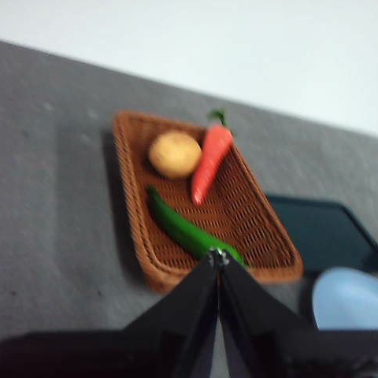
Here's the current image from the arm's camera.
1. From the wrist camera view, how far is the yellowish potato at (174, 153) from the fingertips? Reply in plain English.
Around 35.2 cm to the yellowish potato at (174, 153).
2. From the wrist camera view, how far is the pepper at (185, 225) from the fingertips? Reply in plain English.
Around 28.3 cm to the pepper at (185, 225).
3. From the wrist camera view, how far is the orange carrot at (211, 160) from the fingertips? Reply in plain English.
Around 39.0 cm to the orange carrot at (211, 160).
